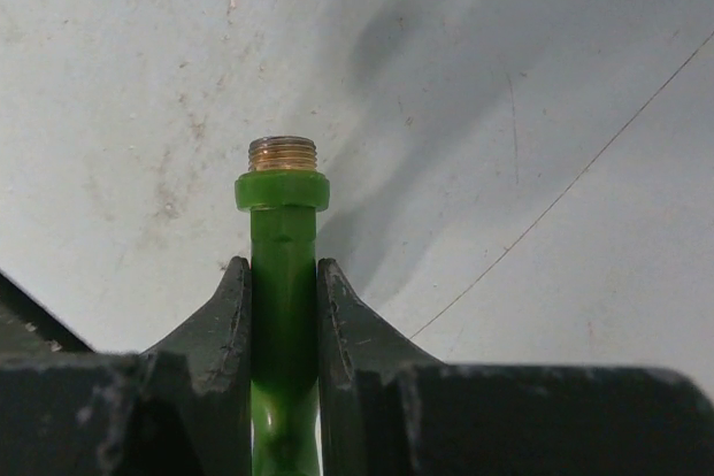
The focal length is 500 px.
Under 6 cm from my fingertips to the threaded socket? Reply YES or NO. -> YES
